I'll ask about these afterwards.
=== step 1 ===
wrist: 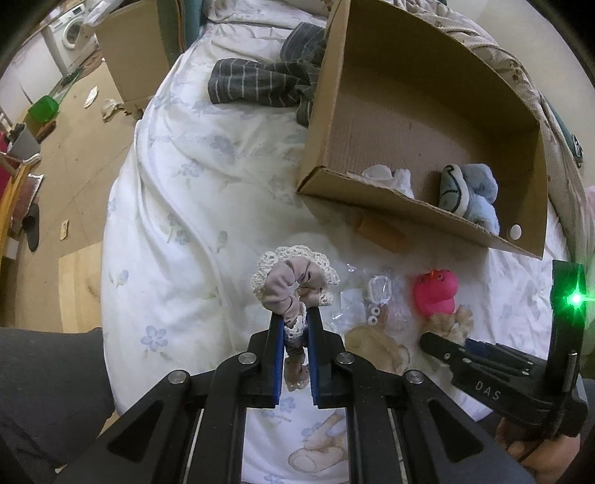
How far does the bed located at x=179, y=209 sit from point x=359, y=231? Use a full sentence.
The straight-line distance between point x=359, y=231 and the bed located at x=179, y=209 is 16.1 cm.
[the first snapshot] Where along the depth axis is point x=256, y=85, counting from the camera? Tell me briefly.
The photo places point x=256, y=85 at a depth of 21.2 cm.
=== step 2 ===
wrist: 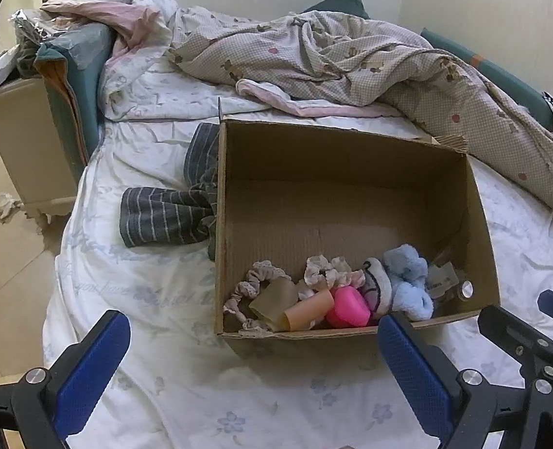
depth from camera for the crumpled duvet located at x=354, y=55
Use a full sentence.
The scene depth at the crumpled duvet located at x=354, y=55 is 70.8 cm.
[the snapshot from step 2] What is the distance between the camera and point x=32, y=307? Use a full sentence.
From where the picture was taken, point x=32, y=307 is about 68.9 cm away.
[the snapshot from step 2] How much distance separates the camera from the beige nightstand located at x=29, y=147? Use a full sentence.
Measured from the camera, the beige nightstand located at x=29, y=147 is 62.3 cm away.
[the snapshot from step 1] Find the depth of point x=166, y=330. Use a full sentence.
The distance from the camera to point x=166, y=330 comes out to 15.3 cm.
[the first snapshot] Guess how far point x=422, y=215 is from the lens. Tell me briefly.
The camera sees point x=422, y=215 at a depth of 15.8 cm.
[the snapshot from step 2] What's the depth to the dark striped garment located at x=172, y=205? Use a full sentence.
The range from the camera to the dark striped garment located at x=172, y=205 is 36.1 cm.
